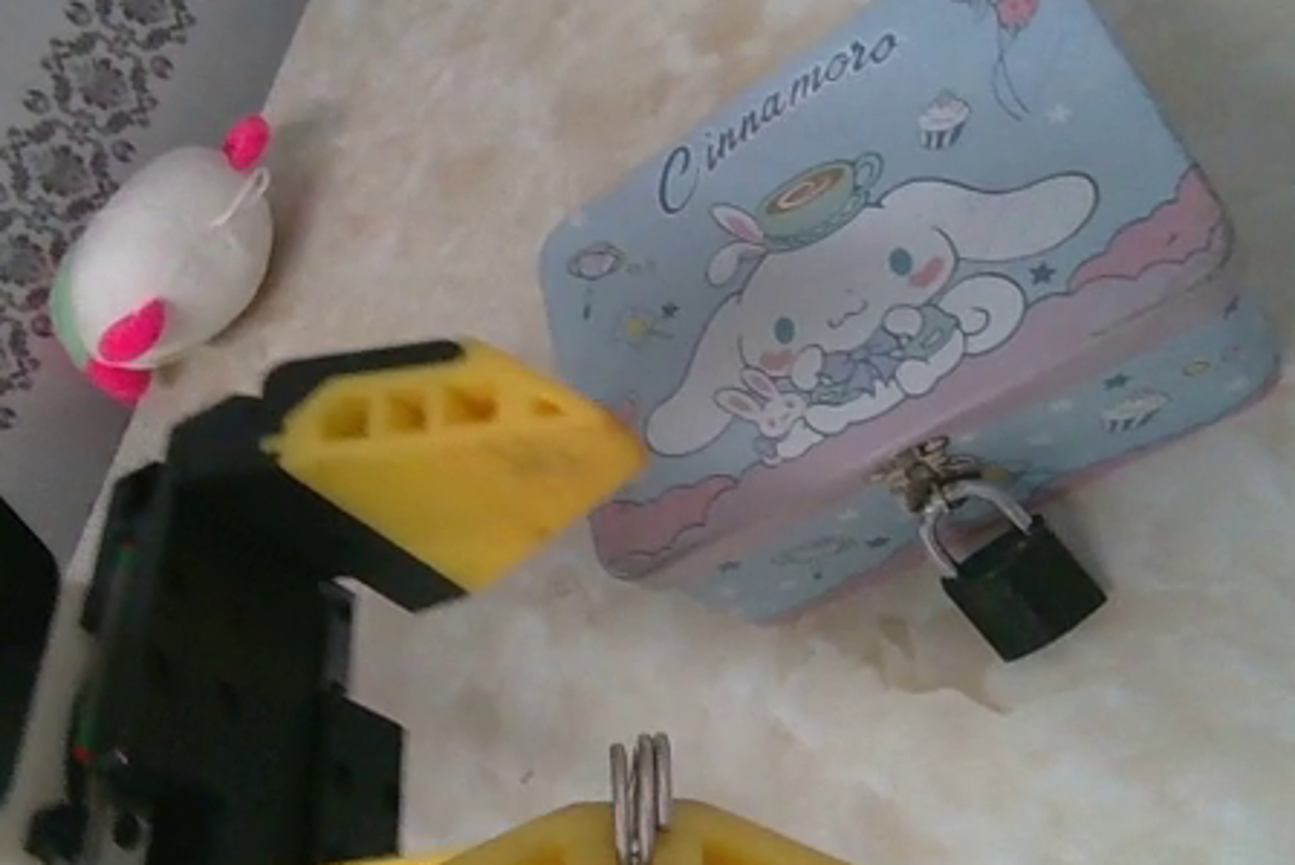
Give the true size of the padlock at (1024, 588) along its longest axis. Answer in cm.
5.0 cm

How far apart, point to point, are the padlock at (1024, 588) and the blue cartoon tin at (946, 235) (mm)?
92 mm

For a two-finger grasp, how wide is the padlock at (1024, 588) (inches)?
1.2 in

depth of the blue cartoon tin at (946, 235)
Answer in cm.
27.9 cm

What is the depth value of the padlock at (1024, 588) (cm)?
29.0 cm

